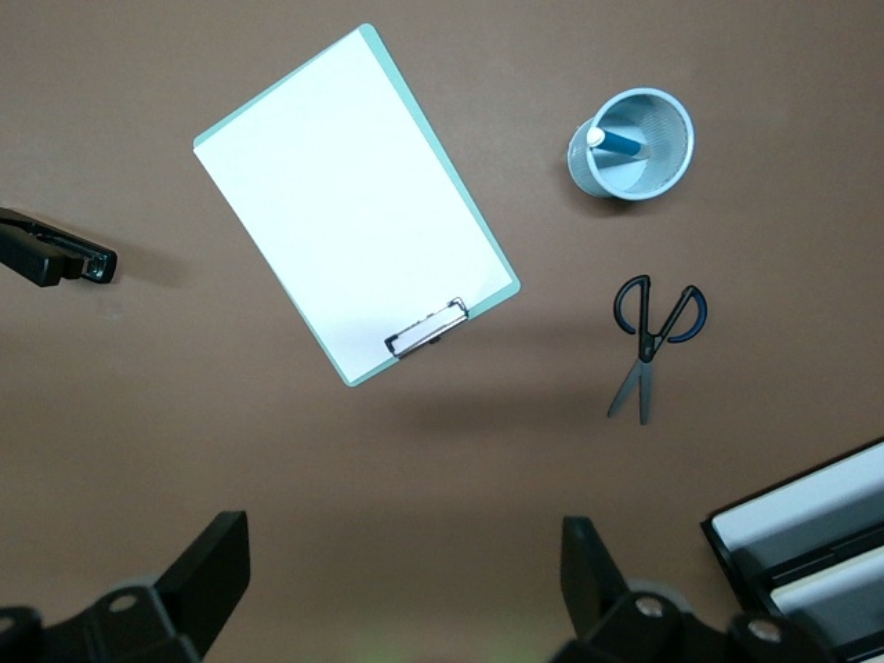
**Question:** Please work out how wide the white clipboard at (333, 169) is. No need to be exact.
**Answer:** roughly 22 cm

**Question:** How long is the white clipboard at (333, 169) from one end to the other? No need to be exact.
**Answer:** roughly 31 cm

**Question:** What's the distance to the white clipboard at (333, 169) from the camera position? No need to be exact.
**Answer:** roughly 56 cm

